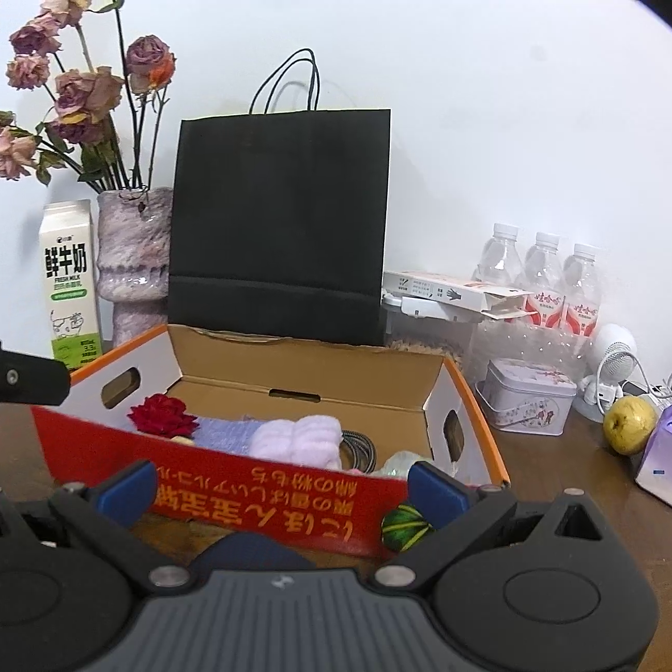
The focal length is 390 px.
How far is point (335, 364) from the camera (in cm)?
41.4
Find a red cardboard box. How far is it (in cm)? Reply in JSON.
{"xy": [413, 402], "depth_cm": 40.9}
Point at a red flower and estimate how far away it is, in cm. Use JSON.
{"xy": [160, 416], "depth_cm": 32.4}
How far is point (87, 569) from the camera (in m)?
0.05
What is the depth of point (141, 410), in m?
0.33
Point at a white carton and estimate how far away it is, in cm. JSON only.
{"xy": [65, 234], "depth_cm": 41.7}
